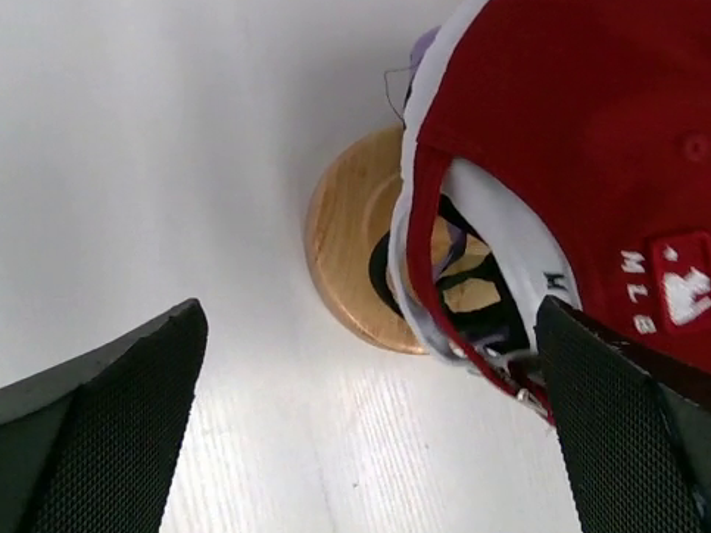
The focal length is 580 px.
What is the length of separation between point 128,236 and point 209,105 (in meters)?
0.096

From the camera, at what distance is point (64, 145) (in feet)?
1.086

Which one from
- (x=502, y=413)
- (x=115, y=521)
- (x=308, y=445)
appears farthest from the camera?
(x=502, y=413)

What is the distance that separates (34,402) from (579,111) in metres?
0.168

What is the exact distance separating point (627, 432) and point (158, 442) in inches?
3.52

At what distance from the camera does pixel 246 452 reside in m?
0.352

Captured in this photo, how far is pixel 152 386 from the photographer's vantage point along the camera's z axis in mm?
116

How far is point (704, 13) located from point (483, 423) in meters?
0.304

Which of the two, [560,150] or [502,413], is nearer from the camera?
[560,150]

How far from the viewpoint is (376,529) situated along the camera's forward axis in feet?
1.233

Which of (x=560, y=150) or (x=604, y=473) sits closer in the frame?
(x=604, y=473)

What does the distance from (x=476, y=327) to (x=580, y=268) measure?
55 millimetres

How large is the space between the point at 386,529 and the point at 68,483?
330 mm

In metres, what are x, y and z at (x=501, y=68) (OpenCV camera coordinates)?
(0.051, -0.070, 0.197)

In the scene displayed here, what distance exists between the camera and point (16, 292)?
0.317 meters

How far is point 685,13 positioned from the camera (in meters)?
0.176

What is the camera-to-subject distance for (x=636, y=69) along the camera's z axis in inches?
6.89

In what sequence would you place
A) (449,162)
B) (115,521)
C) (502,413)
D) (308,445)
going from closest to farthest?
(115,521), (449,162), (308,445), (502,413)

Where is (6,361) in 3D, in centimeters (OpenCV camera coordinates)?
(-18.7, 5.0, 31.3)

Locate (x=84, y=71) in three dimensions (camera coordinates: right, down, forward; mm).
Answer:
(-161, -116, 337)

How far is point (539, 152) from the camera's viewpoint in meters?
0.185

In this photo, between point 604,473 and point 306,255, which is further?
point 306,255

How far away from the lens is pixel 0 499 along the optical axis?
71 mm
